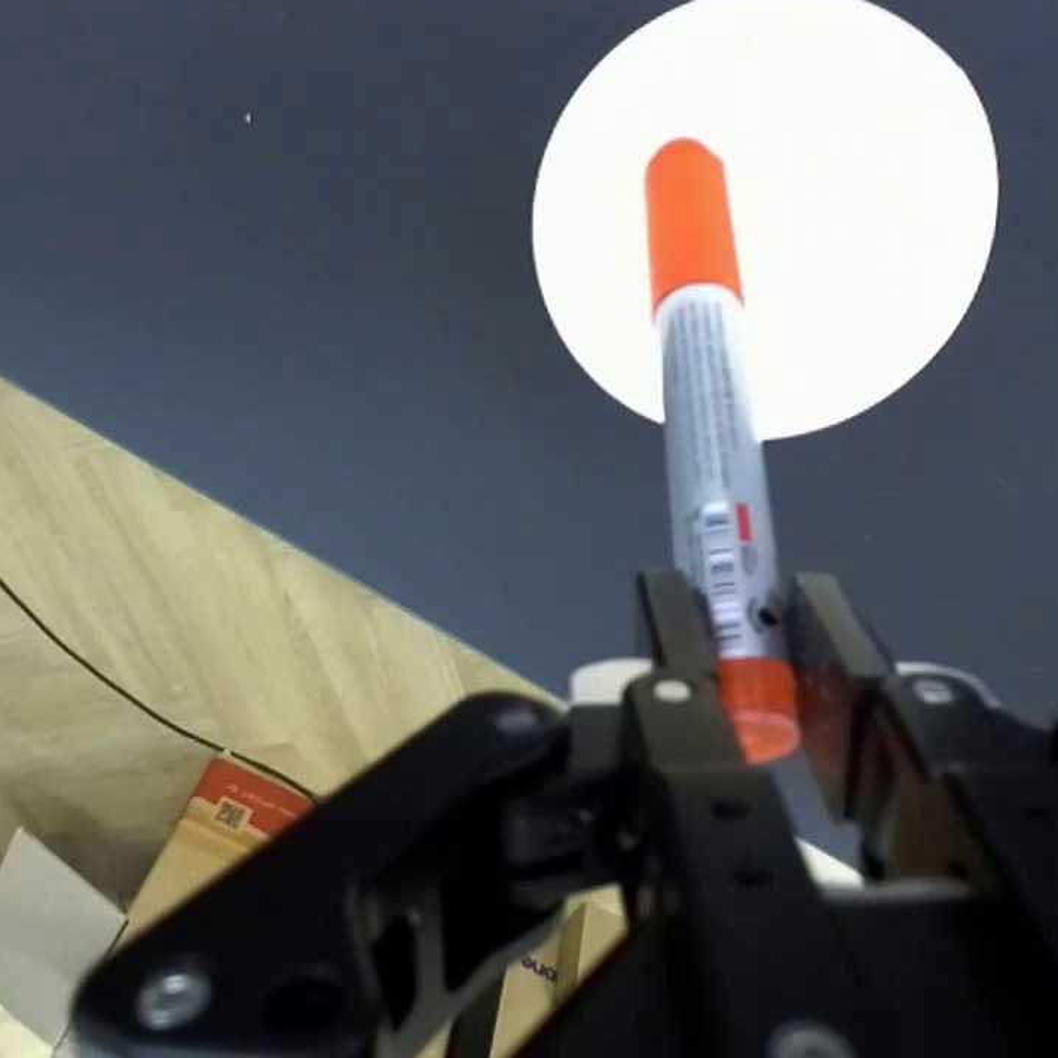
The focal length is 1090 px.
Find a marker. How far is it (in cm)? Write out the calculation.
Position in the image: (712, 450)
Opposite edges: (666, 458), (759, 446)
Apparent size = √((759 − 666)² + (458 − 446)²) = 94 px
Real size ≈ 1.6 cm
Depth = focal length × real size ÷ apparent size = 1090 × 1.6 ÷ 94 = 18.6 cm
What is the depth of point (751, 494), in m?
0.178
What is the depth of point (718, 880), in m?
0.088
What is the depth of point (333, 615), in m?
1.365
